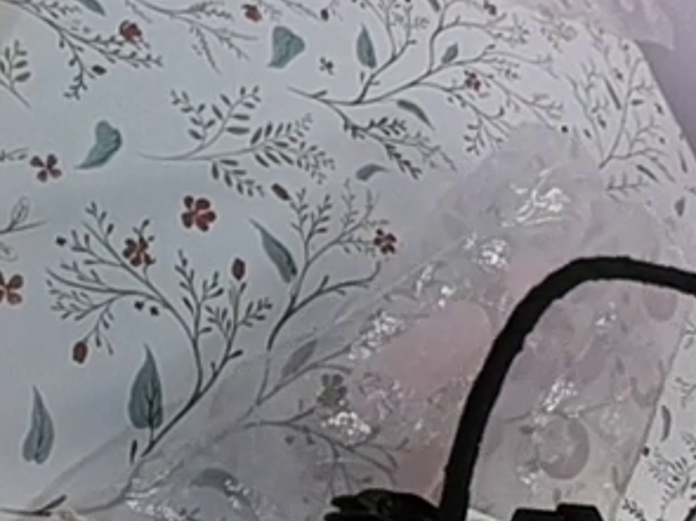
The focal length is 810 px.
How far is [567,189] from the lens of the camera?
0.532m

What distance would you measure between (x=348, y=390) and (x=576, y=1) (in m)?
0.457

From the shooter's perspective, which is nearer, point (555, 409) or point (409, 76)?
point (555, 409)

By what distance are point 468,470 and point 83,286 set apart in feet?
0.546

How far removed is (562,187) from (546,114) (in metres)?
0.058

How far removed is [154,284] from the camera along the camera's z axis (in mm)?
312

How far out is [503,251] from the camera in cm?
45.9

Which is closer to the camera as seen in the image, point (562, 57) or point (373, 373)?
point (373, 373)

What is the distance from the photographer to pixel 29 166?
0.968 feet

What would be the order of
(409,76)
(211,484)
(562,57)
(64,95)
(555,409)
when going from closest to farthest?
1. (211,484)
2. (64,95)
3. (555,409)
4. (409,76)
5. (562,57)

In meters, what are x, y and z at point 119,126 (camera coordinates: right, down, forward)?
(-0.097, -0.057, 0.328)

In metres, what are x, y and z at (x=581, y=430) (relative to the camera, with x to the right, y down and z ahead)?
(0.136, 0.098, 0.448)

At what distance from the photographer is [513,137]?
0.513 meters

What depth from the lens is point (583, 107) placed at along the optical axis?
59.4 cm

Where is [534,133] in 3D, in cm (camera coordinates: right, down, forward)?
(12.7, -8.5, 53.1)

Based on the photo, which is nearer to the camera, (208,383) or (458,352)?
(208,383)

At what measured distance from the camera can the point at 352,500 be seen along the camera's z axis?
8.07 inches

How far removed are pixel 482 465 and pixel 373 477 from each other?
71mm

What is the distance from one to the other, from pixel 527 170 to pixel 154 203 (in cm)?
27.0

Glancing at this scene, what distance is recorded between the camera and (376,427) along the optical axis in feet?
1.165

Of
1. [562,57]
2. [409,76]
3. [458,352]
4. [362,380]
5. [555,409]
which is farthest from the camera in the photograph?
[562,57]

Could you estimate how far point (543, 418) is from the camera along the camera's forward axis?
1.412 ft

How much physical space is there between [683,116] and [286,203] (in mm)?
549
